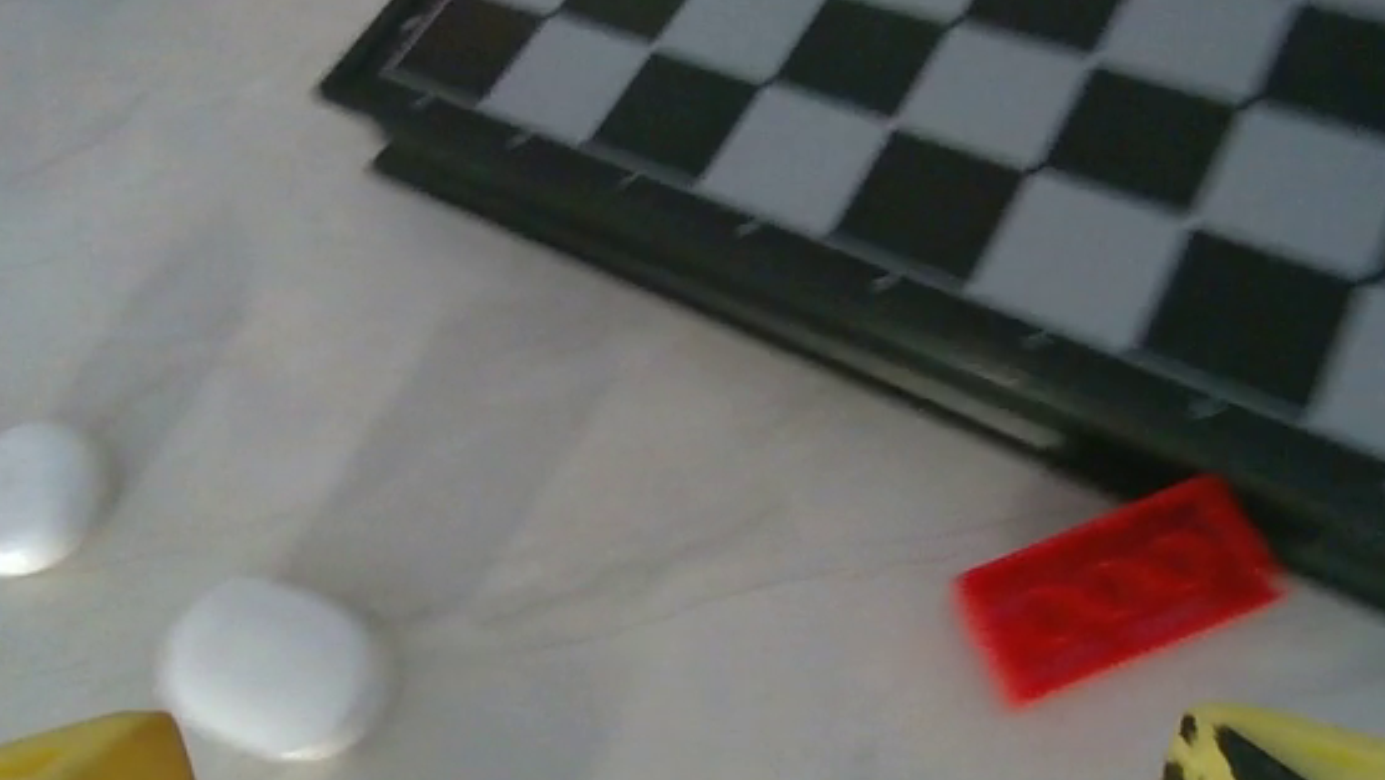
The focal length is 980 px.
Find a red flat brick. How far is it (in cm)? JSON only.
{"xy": [1122, 589], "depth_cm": 22.4}
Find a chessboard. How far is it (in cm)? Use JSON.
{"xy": [995, 90], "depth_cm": 26.7}
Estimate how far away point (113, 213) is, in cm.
37.5
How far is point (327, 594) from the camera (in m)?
0.288
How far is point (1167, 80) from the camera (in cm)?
25.8
